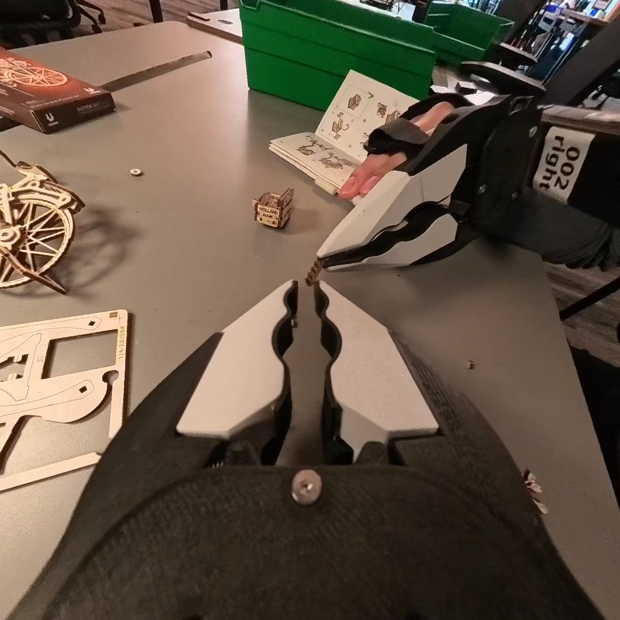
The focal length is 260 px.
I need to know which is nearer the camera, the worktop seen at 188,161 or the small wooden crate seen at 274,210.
The small wooden crate
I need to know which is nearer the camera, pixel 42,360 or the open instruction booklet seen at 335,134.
Pixel 42,360
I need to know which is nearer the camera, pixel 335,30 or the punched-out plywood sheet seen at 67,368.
The punched-out plywood sheet seen at 67,368
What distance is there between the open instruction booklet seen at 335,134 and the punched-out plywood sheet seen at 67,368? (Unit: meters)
0.391 meters
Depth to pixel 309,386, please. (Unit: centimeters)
17.0 centimeters
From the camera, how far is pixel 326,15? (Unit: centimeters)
47.5 centimeters
